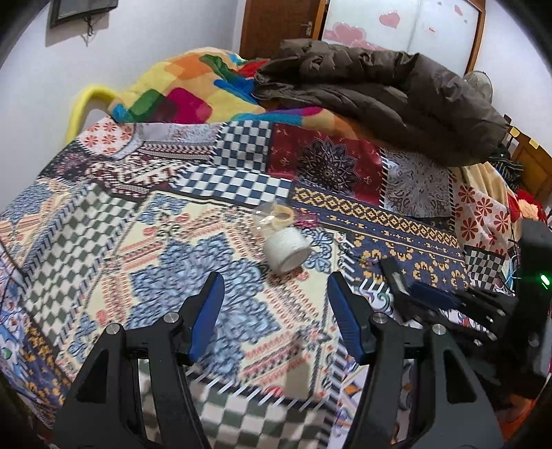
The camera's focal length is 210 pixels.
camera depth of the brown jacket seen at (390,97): 10.4 inches
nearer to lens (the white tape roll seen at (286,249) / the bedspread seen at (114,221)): the white tape roll
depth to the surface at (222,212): 8.7 inches
